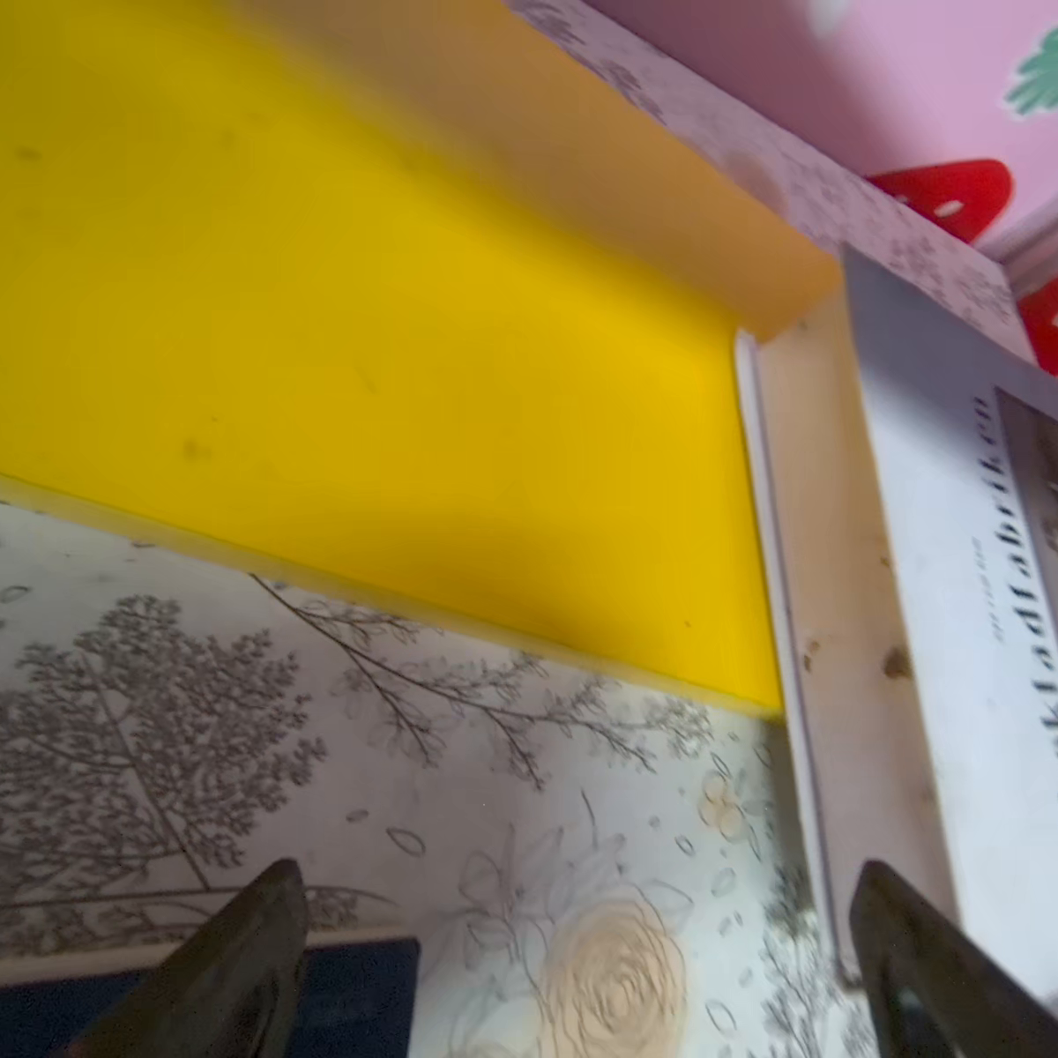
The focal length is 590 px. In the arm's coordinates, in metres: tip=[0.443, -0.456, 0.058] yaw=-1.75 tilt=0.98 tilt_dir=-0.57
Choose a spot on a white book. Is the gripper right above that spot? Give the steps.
White book: pixel (1032, 740)
Spot straight below the gripper: (481, 883)
Offset right in the image ≈ 0.136 m
Offset up in the image ≈ 0.030 m
Image right, in the arm's axes = (cos(yaw), sin(yaw)) = (cos(-1.75), sin(-1.75)) = (-0.178, -0.984)
Image up, in the arm's axes = (-sin(yaw), cos(yaw)) = (0.984, -0.178)
Move = offset right × image right + offset up × image up = 0.136 × (-0.178, -0.984) + 0.030 × (0.984, -0.178) = (0.005, -0.139) m
Goal = tip + move = (0.443, -0.456) + (0.005, -0.139) = (0.448, -0.595) m
Distance to move = √(0.005² + (-0.139)²) = 0.139 m
Lined up (within 0.02 m)? 0.139 ≥ 0.02, so no
